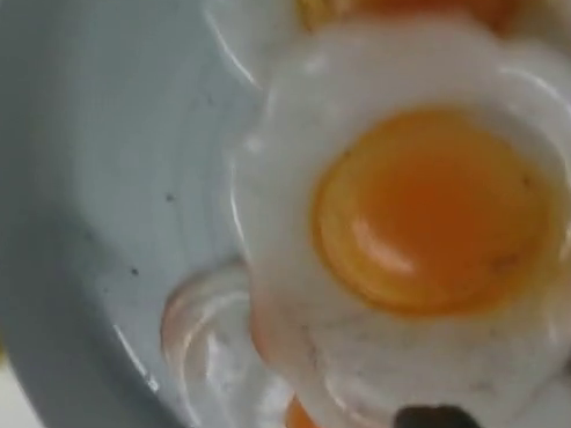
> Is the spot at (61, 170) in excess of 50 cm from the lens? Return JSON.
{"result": false}
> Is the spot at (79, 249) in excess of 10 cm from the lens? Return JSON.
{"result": true}
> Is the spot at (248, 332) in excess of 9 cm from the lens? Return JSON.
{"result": true}
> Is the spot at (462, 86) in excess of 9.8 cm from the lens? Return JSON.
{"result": true}
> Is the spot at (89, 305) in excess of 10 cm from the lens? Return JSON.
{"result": true}
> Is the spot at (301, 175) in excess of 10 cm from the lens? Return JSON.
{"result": true}
